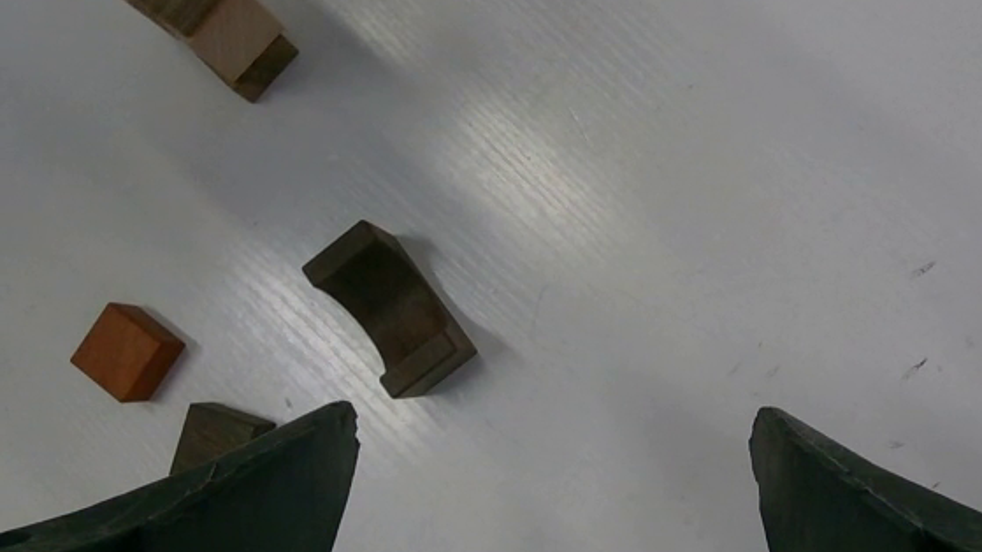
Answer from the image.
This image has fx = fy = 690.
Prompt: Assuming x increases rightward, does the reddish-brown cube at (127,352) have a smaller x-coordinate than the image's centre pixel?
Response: Yes

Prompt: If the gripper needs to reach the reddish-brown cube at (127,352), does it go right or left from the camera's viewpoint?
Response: Left

